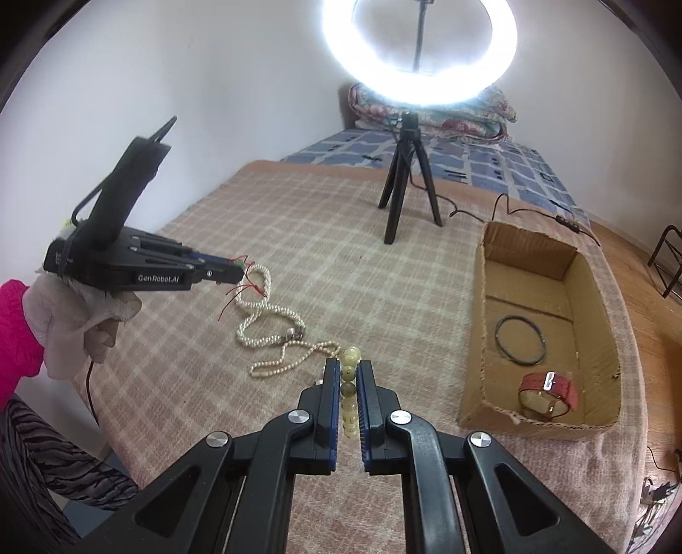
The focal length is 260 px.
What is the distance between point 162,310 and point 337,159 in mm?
645

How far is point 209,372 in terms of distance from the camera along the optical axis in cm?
25.6

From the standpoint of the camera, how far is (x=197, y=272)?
0.580 feet

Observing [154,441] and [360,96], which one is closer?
[154,441]

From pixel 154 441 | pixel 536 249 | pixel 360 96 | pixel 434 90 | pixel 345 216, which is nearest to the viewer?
pixel 154 441

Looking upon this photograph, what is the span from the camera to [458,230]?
1.343 feet

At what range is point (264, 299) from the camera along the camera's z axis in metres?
0.322

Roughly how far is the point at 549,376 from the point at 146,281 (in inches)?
12.22

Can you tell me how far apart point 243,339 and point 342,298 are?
0.414ft

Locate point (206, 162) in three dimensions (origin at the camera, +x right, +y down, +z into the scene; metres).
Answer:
(-0.356, -0.350, 0.549)

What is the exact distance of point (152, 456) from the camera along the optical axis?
0.601ft

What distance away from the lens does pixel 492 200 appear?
1.587 ft

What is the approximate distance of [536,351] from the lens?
0.234m

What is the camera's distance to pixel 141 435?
198 millimetres

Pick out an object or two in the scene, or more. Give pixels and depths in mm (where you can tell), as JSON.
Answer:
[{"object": "black ring", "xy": [521, 339]}, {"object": "ring light", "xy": [420, 51]}, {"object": "pale yellow bead bracelet", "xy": [350, 383]}, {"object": "cardboard box", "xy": [481, 333], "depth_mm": 197}, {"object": "red-strap watch", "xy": [550, 391], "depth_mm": 152}]

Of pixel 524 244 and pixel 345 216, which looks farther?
pixel 345 216

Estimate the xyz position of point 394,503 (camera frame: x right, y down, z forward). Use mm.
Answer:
(42, 168, 161)
